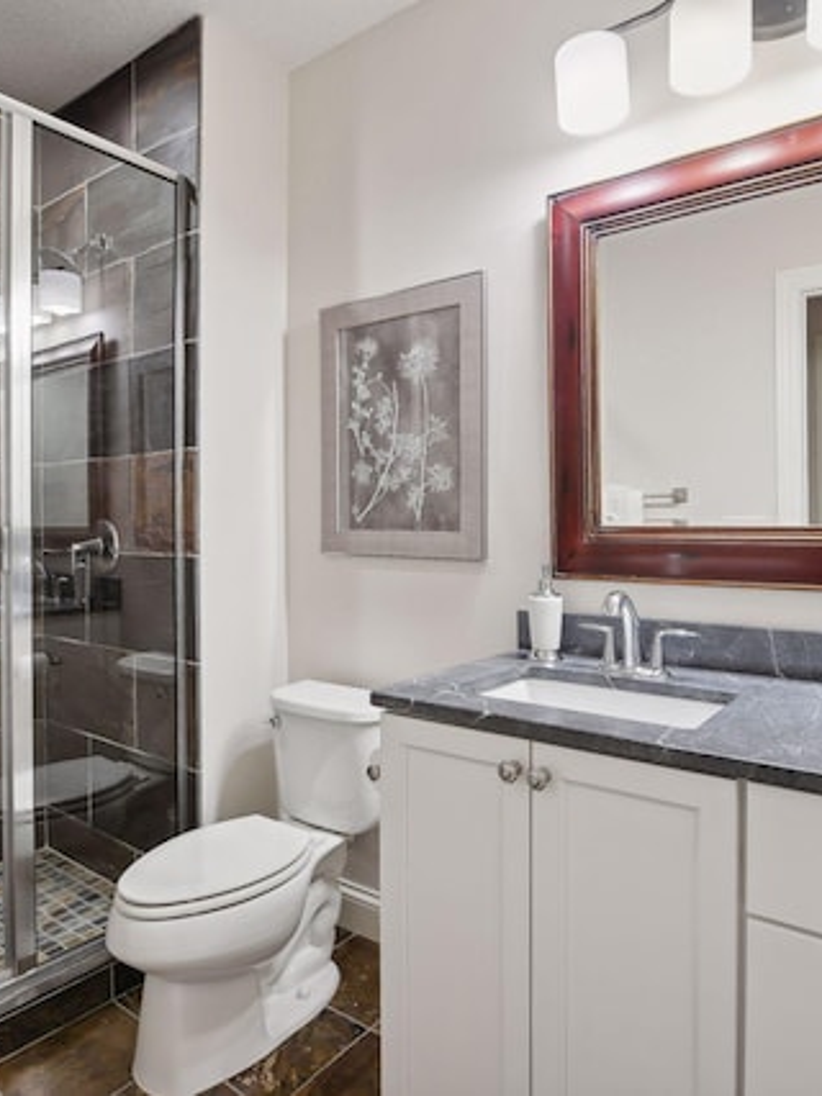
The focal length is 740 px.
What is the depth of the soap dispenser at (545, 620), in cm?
162.9
